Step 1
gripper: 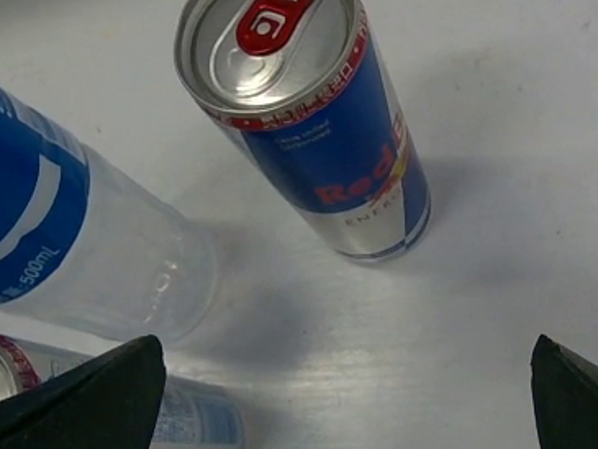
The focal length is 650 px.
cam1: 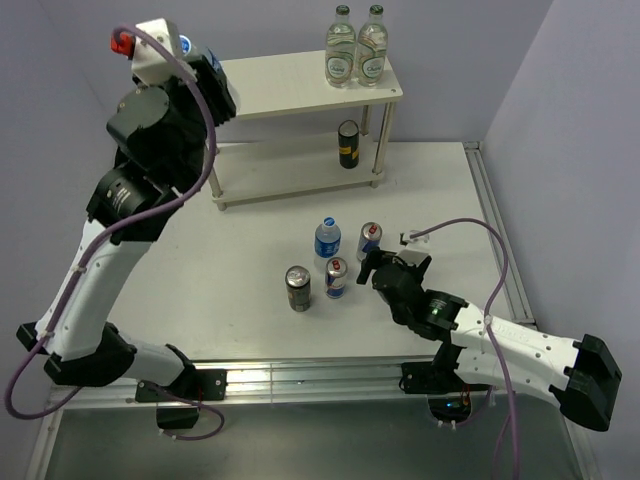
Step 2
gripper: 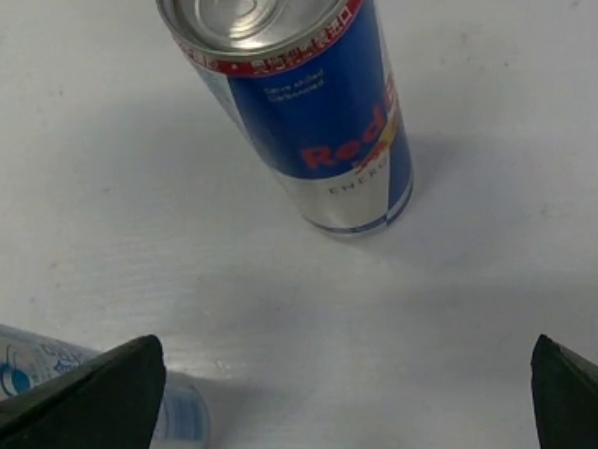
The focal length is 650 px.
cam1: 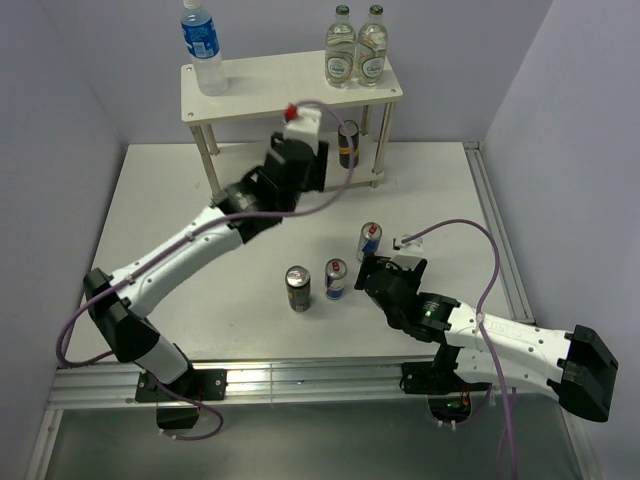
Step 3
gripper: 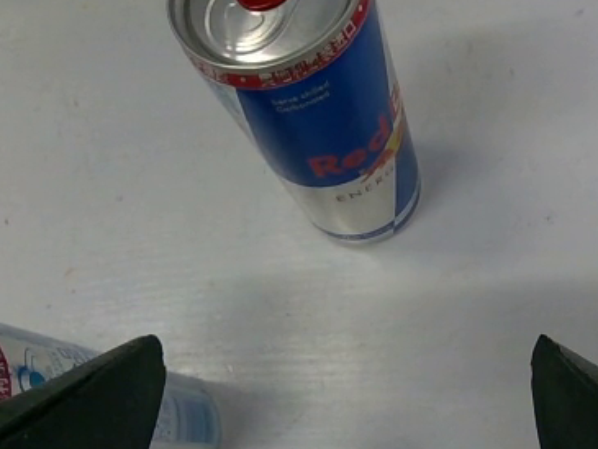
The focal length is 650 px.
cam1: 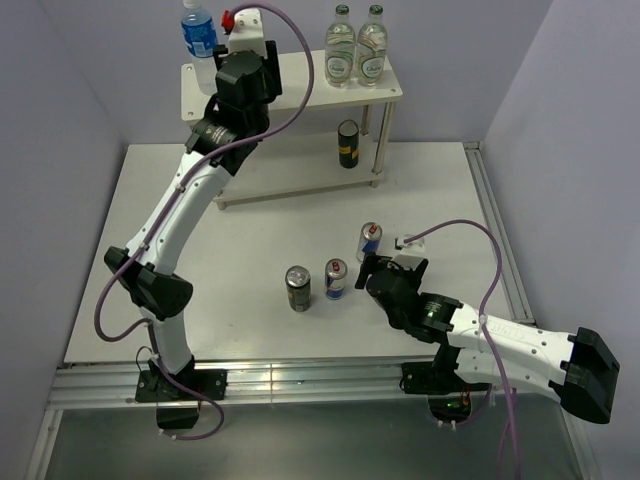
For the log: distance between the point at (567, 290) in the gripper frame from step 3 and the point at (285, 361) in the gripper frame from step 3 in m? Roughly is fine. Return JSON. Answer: {"result_m": 0.12}
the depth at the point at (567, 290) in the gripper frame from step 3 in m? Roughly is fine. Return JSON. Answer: {"result_m": 0.25}
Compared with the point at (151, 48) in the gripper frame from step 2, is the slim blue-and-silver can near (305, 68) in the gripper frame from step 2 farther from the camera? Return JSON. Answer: {"result": false}
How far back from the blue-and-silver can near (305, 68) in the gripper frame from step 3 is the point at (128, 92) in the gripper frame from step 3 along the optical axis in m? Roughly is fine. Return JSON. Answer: {"result_m": 0.18}
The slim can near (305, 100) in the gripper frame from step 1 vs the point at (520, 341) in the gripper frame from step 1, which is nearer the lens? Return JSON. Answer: {"result": "slim can near (305, 100) in the gripper frame from step 1"}
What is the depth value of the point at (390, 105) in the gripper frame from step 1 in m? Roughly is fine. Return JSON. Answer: {"result_m": 0.20}
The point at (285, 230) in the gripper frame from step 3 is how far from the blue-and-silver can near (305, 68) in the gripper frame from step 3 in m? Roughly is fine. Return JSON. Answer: {"result_m": 0.14}
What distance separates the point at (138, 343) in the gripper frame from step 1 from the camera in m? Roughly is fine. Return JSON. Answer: {"result_m": 0.14}
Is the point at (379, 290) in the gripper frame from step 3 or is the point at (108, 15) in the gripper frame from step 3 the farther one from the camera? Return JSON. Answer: {"result": "point at (108, 15) in the gripper frame from step 3"}
